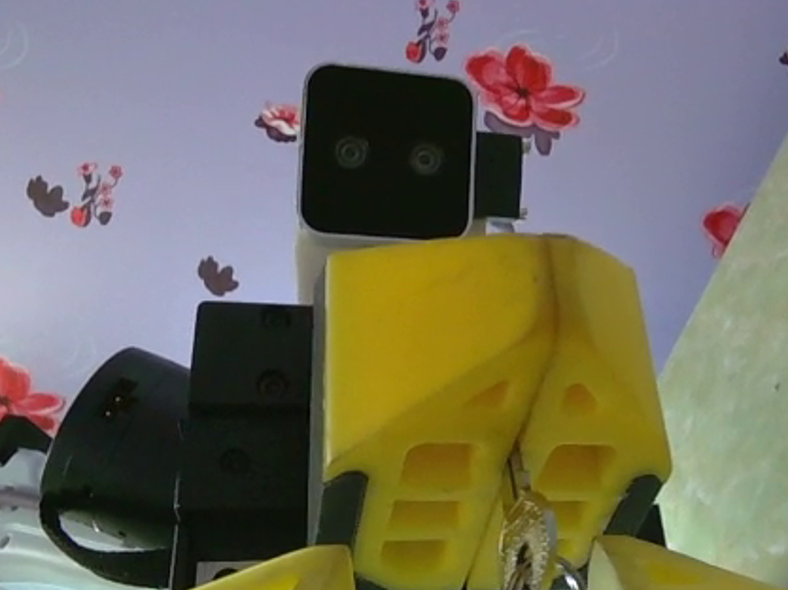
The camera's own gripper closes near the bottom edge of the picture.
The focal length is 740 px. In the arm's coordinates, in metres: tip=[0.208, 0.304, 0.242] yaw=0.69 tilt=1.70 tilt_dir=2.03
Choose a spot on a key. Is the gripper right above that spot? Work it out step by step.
Key: at (522, 560)
Going straight down, the gripper lands at: (470, 575)
Error right in the image ≈ 0.003 m
Error up in the image ≈ 0.005 m
Image right, in the arm's axes = (cos(yaw), sin(yaw)) = (cos(0.69), sin(0.69)) = (0.771, 0.637)
Image up, in the arm's axes = (-sin(yaw), cos(yaw)) = (-0.637, 0.771)
Move = error right · image right + error up · image up = 0.003 · (0.771, 0.637) + 0.005 · (-0.637, 0.771) = (-0.001, 0.006) m
Target = tip + move = (0.208, 0.304) + (-0.001, 0.006) = (0.207, 0.310) m
Length of the move = √((-0.001)² + 0.006²) = 0.006 m
Lined up (within 0.02 m)? 0.006 < 0.02, so yes
